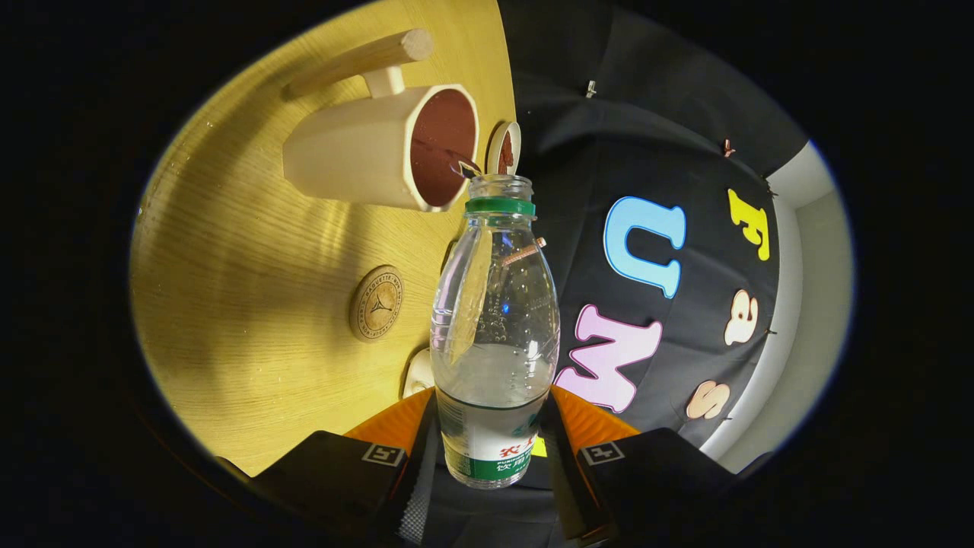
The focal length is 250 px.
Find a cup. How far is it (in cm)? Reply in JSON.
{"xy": [374, 149], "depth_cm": 6.9}
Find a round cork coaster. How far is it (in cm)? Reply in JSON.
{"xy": [377, 301], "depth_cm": 23.4}
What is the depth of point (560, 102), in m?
0.67
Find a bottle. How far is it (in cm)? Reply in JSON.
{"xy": [495, 329], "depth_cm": 9.3}
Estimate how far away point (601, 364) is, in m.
0.64
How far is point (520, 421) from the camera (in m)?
0.10
